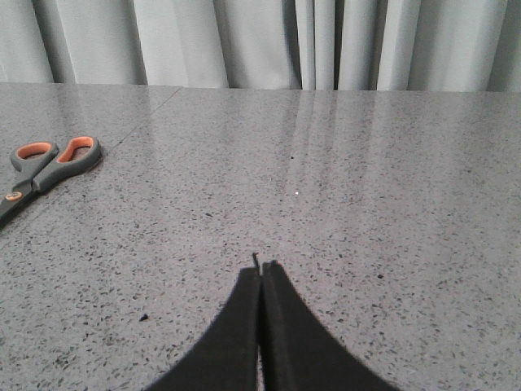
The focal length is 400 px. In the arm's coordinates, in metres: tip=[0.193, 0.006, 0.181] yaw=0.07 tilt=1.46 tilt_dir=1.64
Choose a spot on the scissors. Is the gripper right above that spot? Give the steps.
Scissors: pixel (42, 169)
Going straight down, the gripper lands: below the picture
Offset right in the picture: about -0.189 m
Offset up in the picture: about 0.229 m
Picture right, in the arm's axes = (cos(yaw), sin(yaw)) = (cos(0.07), sin(0.07)) = (0.998, 0.070)
Picture up, in the arm's axes = (-sin(yaw), cos(yaw)) = (-0.070, 0.998)
Move = offset right * picture right + offset up * picture up = -0.189 * (0.998, 0.070) + 0.229 * (-0.070, 0.998) = (-0.205, 0.215) m
Target = tip + move = (0.193, 0.006) + (-0.205, 0.215) = (-0.012, 0.221) m
Length of the move = sqrt((-0.205)^2 + 0.215^2) = 0.297 m
Lined up (within 0.02 m)? 0.297 >= 0.02, so no
